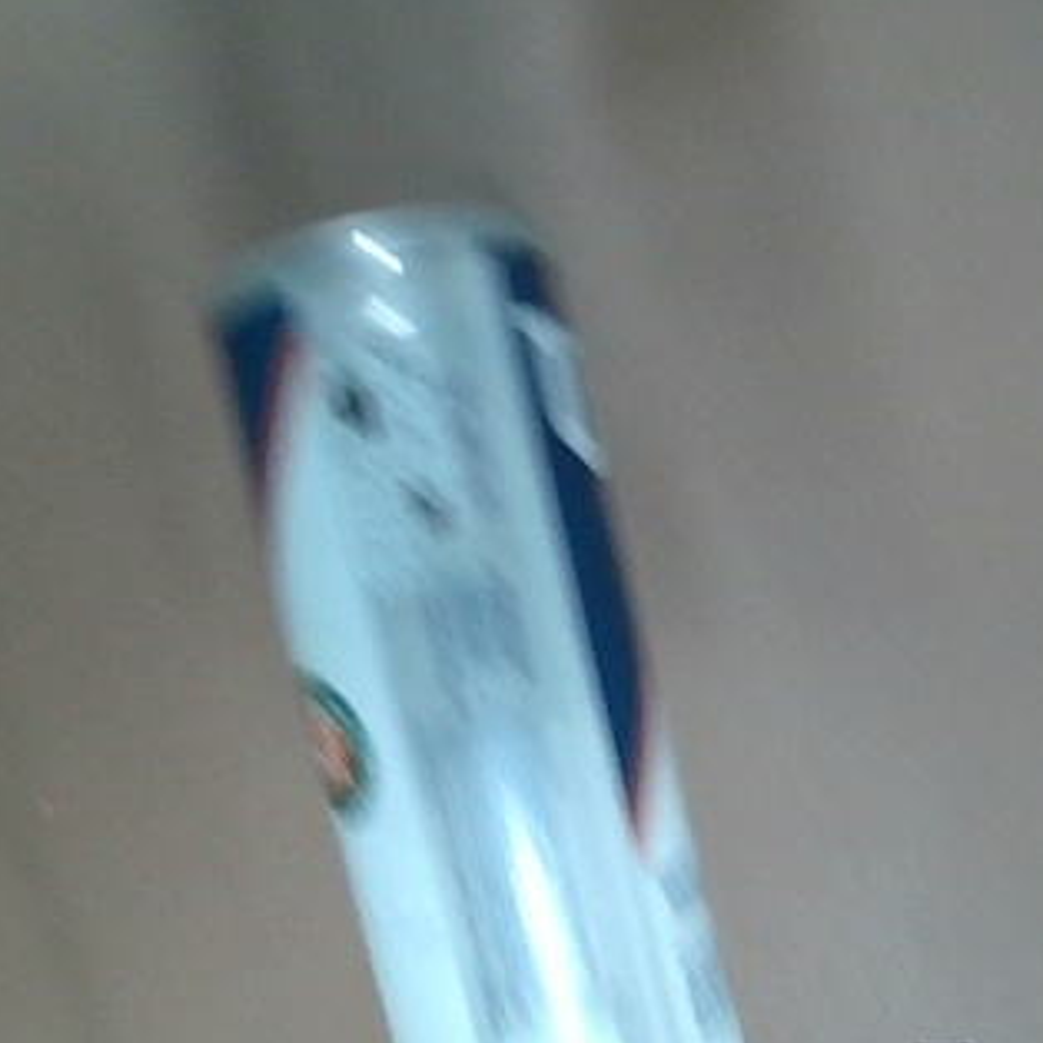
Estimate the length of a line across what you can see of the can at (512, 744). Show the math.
Physical size ~ 6.6 cm
Opposite edges: (324, 789), (660, 709)
Size in pixels = sqrt((660 - 324)**2 + (789 - 709)**2) = 345 px
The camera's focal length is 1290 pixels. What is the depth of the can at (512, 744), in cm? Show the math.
Depth = focal length * physical size / size in pixels = 1290 * 6.6 / 345 = 24.7 cm
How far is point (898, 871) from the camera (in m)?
0.323
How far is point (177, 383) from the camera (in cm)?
31.7
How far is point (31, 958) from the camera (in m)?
0.324
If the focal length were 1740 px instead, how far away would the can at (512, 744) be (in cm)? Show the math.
Depth = focal length * physical size / size in pixels = 1740 * 6.6 / 345 = 33.3 cm
